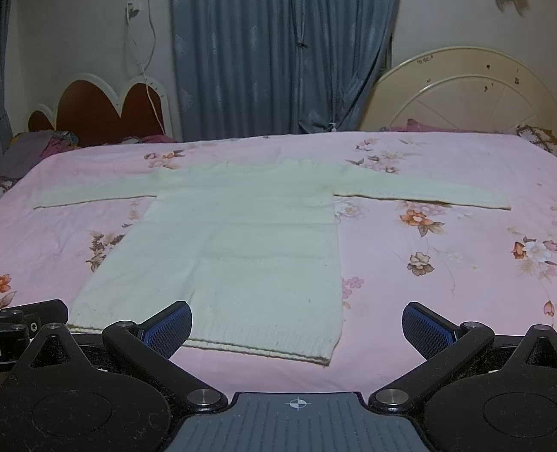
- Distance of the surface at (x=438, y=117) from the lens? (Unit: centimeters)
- 188.9 cm
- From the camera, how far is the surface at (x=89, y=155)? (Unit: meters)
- 0.937 m
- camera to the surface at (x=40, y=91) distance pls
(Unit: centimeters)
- 193.7 cm
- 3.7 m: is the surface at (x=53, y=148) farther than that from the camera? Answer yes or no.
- no
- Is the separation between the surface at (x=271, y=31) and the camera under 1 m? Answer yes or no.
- no
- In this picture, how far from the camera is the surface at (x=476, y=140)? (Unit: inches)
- 35.1 in
